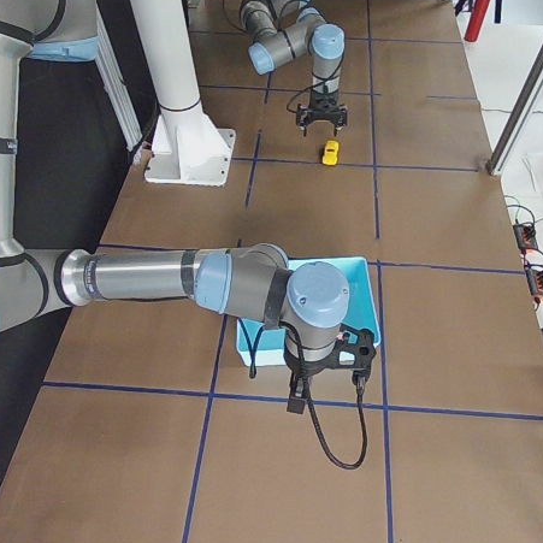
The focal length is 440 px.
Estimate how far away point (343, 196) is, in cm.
138.8
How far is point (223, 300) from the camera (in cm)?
55.4
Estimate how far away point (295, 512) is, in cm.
88.9
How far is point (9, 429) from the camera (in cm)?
108.1
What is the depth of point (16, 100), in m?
0.587
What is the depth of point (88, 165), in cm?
137.9
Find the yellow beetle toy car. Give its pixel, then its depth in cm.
(330, 158), 145.9 cm
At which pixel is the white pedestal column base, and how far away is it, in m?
(187, 146), 1.373 m
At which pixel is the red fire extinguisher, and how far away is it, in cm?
(478, 11), 201.3 cm
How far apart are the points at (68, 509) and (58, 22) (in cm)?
87.6
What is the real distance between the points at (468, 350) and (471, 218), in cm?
44.5
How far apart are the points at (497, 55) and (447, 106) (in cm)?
66.6
